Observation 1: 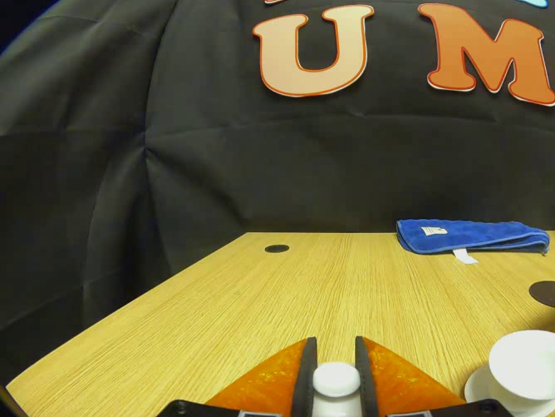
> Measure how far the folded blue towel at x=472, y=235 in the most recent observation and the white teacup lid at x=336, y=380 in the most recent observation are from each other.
21.7 in
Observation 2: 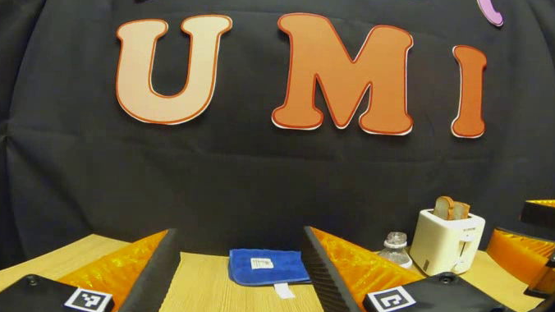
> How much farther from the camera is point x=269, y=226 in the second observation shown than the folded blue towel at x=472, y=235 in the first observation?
7.5 in
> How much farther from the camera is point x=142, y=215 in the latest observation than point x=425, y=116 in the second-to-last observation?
3.6 in
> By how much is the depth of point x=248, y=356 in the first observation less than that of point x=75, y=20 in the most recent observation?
10.0 in
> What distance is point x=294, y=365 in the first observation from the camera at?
4.1 in
